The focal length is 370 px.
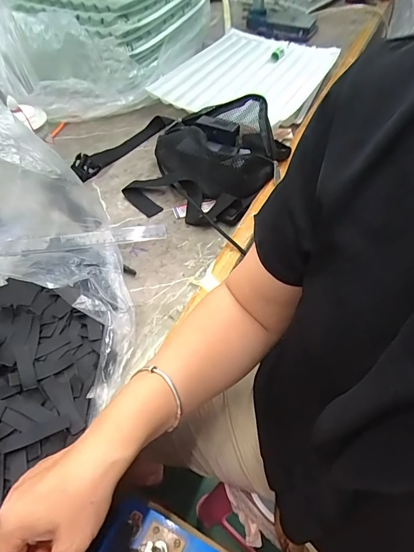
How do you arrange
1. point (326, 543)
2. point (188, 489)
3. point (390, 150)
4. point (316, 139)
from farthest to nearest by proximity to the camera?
1. point (188, 489)
2. point (326, 543)
3. point (316, 139)
4. point (390, 150)

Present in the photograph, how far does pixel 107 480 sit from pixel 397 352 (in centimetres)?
22.6

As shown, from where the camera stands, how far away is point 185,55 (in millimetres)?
963

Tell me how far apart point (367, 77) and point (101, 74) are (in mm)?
717

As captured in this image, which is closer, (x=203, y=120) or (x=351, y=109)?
(x=351, y=109)

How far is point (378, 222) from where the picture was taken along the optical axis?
22.2 cm

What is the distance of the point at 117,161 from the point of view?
0.71 m

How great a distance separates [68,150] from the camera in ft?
2.53

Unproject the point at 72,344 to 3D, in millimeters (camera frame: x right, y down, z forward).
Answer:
(-164, 83, 453)

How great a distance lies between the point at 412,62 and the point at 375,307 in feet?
0.47

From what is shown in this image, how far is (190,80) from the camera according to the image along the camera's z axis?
86.7 cm

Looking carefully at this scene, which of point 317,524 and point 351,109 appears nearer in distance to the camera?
point 351,109

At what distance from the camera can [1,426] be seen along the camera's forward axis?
377 millimetres

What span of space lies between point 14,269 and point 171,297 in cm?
20.9

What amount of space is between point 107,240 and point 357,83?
0.42m

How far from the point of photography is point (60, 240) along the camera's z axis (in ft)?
1.84

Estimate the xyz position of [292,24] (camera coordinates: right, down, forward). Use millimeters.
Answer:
(264, -772, 1139)

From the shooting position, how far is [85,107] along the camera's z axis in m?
0.79

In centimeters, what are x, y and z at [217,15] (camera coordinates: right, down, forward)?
(3.9, -91.7, 130.3)

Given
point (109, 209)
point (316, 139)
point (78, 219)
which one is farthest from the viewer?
point (109, 209)

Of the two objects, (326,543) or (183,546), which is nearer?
(326,543)

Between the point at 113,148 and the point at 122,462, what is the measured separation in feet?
2.02

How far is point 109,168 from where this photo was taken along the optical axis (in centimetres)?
69.7
